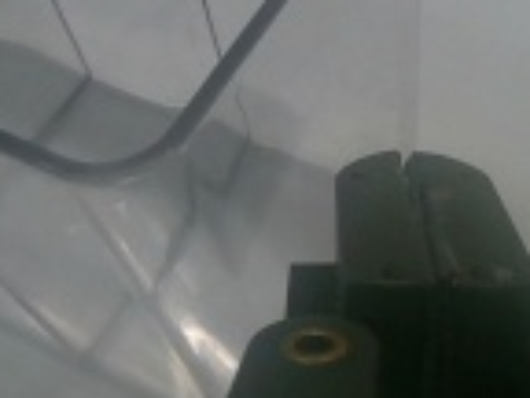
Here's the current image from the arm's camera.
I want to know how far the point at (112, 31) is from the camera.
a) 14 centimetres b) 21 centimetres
b)
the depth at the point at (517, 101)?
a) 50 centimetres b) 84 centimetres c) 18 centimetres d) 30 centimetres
c)
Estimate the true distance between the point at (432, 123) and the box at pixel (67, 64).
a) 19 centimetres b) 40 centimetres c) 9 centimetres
c)
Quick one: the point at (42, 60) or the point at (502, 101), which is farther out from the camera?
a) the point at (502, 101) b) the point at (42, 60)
b)
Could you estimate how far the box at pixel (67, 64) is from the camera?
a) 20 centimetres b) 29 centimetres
a)
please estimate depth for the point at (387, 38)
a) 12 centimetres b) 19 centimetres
b)
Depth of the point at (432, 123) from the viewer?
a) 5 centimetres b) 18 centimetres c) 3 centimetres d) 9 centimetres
b)
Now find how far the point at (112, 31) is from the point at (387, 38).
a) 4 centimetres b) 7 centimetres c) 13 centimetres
b)
